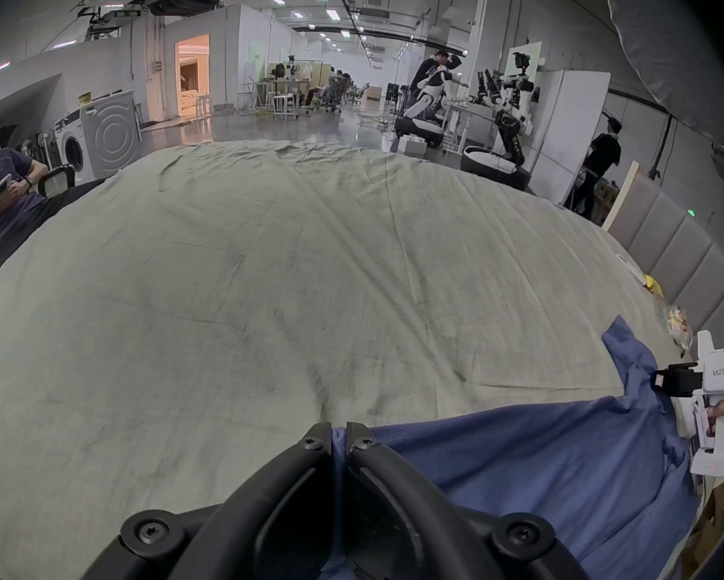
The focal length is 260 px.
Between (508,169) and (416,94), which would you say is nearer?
(508,169)

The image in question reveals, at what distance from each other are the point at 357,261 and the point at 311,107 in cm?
616.0

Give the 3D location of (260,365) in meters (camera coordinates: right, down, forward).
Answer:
(-0.084, 0.062, 0.198)

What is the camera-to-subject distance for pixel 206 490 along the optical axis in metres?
0.118

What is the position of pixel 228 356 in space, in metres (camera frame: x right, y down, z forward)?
(-0.113, 0.056, 0.198)

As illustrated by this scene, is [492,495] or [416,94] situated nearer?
[492,495]

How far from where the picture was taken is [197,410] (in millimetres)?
158

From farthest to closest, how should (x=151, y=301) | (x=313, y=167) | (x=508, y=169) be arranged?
(x=508, y=169)
(x=313, y=167)
(x=151, y=301)

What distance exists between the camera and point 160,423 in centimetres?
14.1

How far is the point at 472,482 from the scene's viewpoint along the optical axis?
0.481ft

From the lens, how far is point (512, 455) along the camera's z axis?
6.30 inches

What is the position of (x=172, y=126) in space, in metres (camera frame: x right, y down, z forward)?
(-3.850, -3.596, 3.846)

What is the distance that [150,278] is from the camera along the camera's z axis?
0.245 m

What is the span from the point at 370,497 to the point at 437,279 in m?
0.282

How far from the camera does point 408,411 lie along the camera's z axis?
192 mm

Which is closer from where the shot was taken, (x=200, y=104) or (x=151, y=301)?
(x=151, y=301)

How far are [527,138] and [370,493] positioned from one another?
4182 mm

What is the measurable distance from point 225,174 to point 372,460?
0.610 metres

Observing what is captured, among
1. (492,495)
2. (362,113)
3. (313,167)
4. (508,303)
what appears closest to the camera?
(492,495)

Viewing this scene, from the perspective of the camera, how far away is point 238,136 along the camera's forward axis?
307.6cm

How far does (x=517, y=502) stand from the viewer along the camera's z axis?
134mm

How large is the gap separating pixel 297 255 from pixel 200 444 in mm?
232

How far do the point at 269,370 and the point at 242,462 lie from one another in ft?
0.256
